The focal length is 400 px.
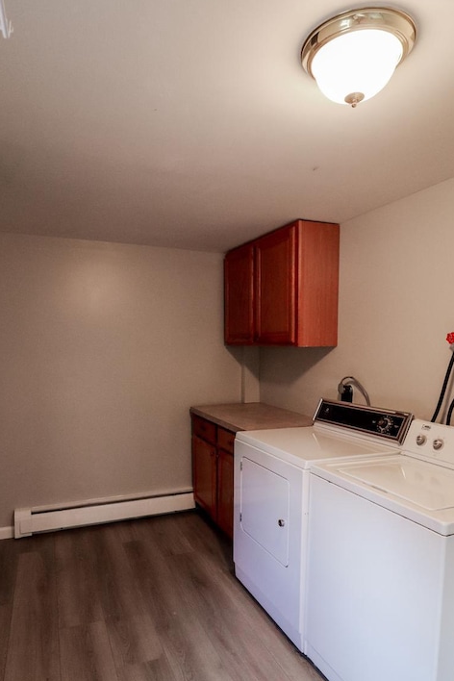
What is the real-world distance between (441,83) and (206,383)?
2597mm

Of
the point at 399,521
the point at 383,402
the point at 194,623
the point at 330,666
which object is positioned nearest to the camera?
the point at 399,521

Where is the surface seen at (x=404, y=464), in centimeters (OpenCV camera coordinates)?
(81, 58, 186)

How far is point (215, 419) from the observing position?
285 cm

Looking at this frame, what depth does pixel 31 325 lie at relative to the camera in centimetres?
291

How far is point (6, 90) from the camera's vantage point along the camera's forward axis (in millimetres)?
1283

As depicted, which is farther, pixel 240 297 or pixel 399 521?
pixel 240 297

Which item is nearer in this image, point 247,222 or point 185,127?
point 185,127

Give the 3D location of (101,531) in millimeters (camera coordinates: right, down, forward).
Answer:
(-988, 1507, 2944)

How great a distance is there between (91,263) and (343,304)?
1886mm

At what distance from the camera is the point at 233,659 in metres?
1.72

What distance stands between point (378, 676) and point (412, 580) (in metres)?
0.44

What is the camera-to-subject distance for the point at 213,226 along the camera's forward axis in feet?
9.10

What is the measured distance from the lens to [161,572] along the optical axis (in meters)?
2.39

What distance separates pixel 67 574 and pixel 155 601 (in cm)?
66

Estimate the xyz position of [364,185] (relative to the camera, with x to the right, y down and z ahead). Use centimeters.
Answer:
(68, -76, 214)

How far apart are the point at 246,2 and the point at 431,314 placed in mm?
1648

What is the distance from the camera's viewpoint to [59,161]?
1767 millimetres

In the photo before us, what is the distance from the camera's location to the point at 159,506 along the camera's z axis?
3.21 metres

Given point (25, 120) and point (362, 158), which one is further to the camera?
point (362, 158)

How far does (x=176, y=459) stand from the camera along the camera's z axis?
337 cm

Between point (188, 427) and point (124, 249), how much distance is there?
1.57 m

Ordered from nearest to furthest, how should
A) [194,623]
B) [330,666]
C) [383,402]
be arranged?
1. [330,666]
2. [194,623]
3. [383,402]
